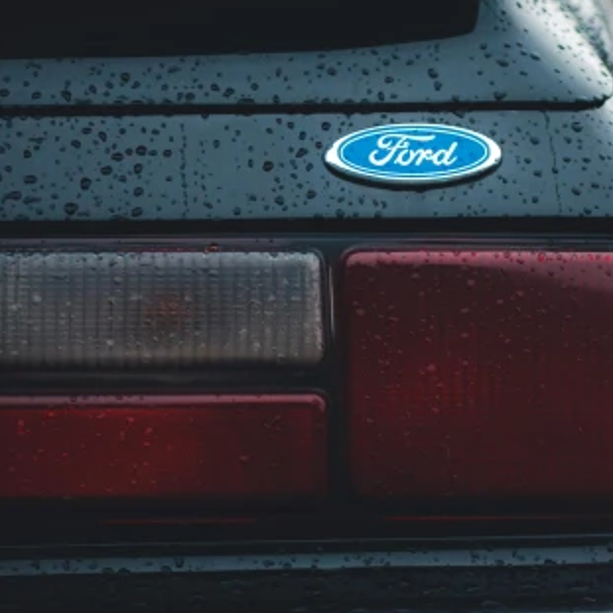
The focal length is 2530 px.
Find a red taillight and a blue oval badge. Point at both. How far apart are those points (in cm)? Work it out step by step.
Red taillight: at (533, 377), depth ≈ 162.6 cm
Blue oval badge: at (412, 154), depth ≈ 163.3 cm
Difference across the image ≈ 16.3 cm
Depth difference = 163.3 - 162.6 = 0.7 cm
Total distance = √(difference across the image² + depth difference²) = √(16.3² + 0.7²) = 16.3 cm
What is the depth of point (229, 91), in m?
1.64
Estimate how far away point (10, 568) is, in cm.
157.8
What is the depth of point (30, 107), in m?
1.62
